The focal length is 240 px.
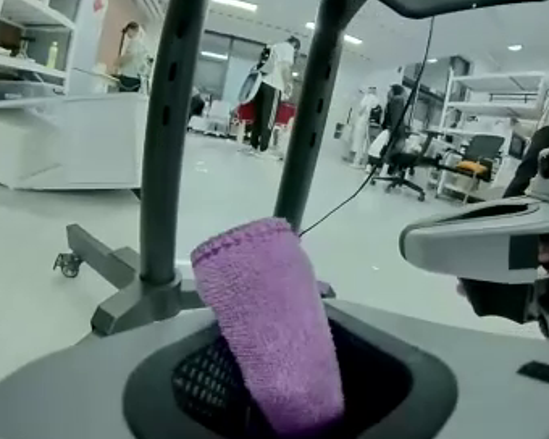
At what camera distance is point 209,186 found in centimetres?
144.6

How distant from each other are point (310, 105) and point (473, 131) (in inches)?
164.89

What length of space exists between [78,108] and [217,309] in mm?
1076

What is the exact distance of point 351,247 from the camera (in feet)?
3.201

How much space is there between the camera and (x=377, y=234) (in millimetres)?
1176

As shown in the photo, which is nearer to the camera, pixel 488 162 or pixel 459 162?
pixel 488 162

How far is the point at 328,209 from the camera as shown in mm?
1471

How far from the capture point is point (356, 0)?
255mm

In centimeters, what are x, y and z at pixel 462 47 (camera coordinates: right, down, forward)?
(382.6, -335.0, 342.3)

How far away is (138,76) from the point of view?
2.913 meters

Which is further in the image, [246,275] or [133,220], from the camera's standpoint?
[133,220]

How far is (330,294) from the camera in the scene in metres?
0.414

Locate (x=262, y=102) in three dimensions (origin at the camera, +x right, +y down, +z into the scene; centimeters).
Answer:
(-16.8, -155.4, 301.6)

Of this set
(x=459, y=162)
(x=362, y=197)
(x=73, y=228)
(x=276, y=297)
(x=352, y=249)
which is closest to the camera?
(x=276, y=297)

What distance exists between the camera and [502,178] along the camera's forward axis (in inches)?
74.26

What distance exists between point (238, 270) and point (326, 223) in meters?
1.164

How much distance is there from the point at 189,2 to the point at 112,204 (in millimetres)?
900

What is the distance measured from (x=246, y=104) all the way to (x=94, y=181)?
2857mm

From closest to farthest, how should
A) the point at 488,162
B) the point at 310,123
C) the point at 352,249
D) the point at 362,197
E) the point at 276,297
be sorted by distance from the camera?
the point at 276,297, the point at 310,123, the point at 352,249, the point at 362,197, the point at 488,162

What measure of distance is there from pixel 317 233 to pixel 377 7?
4.629m

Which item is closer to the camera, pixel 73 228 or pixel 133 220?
pixel 73 228

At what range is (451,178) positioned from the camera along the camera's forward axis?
11.030 ft

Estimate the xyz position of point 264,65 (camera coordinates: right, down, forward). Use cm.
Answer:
(-14.8, -201.3, 281.8)
